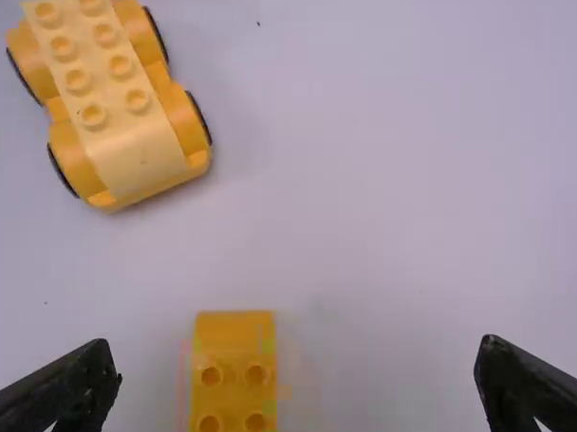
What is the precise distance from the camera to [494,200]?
0.622 feet

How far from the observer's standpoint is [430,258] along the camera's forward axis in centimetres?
17.7

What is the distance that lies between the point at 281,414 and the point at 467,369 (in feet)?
0.280

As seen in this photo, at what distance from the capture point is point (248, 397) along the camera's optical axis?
0.128 meters

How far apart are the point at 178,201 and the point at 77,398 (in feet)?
0.333

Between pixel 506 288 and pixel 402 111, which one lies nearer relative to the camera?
pixel 506 288

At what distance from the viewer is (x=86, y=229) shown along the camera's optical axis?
0.531 ft

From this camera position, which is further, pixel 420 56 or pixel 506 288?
pixel 420 56

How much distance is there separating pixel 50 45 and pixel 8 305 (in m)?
0.103

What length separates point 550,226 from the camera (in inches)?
7.45

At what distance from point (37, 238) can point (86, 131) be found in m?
0.059

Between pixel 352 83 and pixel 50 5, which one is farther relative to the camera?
pixel 352 83

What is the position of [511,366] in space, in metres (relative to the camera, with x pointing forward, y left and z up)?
(0.078, -0.048, -0.032)

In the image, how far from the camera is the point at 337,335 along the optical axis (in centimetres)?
16.2

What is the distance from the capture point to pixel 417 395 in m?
0.158

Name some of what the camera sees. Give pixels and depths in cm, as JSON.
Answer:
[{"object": "block", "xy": [232, 375], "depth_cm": 13.0}]

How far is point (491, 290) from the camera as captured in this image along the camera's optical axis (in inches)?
6.92

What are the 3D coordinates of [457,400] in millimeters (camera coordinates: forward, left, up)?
(160, -74, -81)
